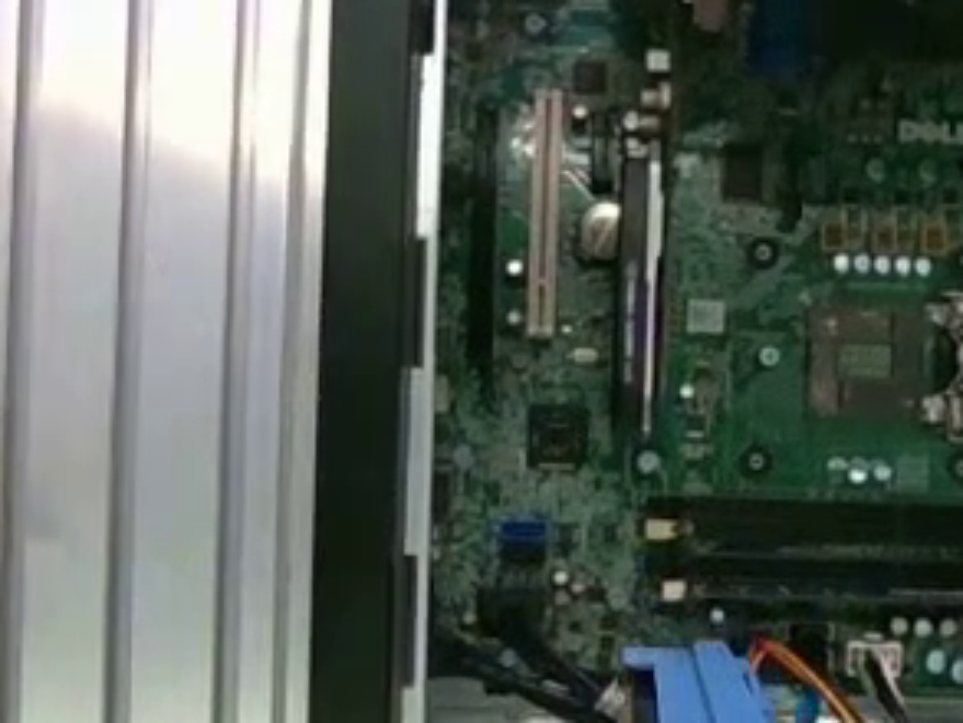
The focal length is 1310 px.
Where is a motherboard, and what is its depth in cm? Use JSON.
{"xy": [787, 359], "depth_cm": 47.2}
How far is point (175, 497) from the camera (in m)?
0.481
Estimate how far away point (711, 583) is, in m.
0.456
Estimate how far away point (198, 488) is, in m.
0.481
